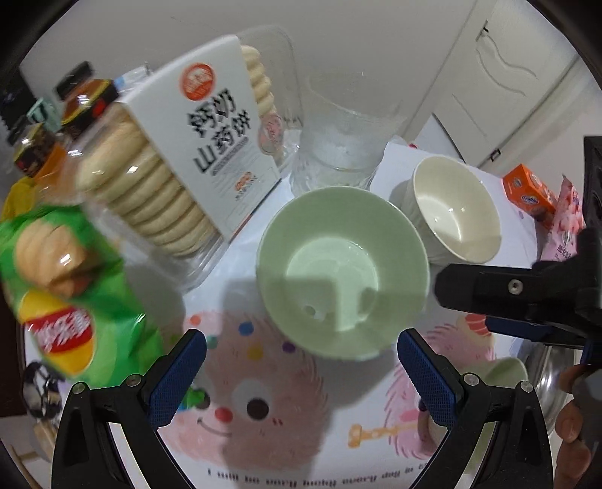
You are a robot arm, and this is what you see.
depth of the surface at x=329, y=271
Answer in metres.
0.203 m
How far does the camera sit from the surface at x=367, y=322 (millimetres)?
188 mm
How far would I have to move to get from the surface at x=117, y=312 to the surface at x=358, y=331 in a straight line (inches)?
6.9 in
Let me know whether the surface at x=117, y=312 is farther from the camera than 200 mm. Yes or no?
No
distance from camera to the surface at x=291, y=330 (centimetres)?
13.9 cm
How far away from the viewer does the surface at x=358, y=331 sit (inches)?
7.2 in
